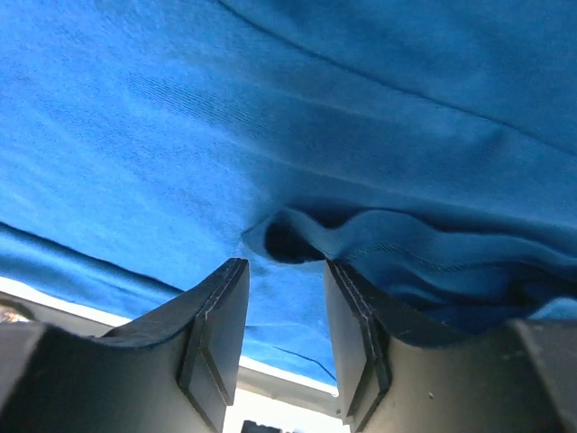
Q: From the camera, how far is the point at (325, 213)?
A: 13.1 centimetres.
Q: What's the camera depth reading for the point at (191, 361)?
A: Roughly 6.4 centimetres.
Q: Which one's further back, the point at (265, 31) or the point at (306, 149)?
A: I think the point at (306, 149).
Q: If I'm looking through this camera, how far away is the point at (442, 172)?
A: Estimated at 9.3 centimetres.
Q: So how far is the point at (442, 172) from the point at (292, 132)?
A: Straight line: 4.1 centimetres.
